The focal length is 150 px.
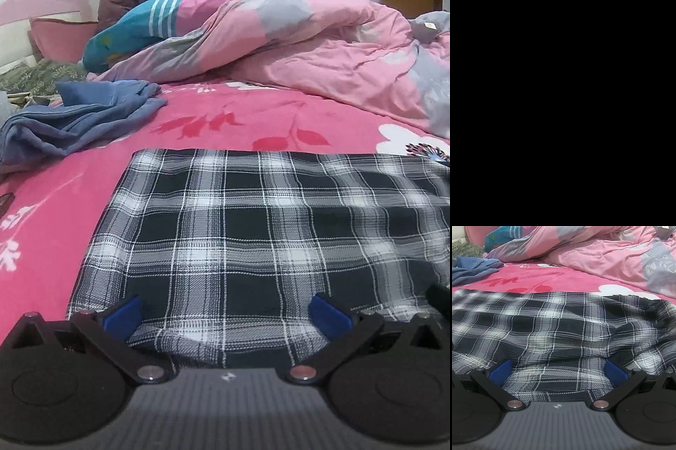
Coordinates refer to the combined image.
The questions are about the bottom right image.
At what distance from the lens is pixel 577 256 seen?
0.53m

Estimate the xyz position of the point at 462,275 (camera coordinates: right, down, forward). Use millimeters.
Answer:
(-347, -210, 377)

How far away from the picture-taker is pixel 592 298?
0.23 meters

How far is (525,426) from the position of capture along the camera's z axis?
4.6cm

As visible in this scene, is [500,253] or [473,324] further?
[500,253]

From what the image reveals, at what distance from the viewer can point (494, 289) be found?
0.35 m

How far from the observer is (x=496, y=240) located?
27.18 inches

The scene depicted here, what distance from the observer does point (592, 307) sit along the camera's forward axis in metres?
0.22

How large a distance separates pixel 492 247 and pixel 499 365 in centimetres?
99.1

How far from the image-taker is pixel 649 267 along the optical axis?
1.266 feet

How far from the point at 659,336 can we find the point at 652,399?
4.78 inches

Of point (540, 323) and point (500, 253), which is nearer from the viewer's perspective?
point (540, 323)

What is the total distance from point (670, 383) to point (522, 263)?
2.470ft

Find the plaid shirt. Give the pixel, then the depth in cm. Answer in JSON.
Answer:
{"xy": [555, 331], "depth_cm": 17.5}

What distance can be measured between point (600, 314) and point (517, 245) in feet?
2.04

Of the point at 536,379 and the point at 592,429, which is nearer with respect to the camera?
the point at 592,429

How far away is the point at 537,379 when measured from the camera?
12.3 centimetres

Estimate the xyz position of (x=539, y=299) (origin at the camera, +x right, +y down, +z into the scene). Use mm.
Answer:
(-43, -66, 246)
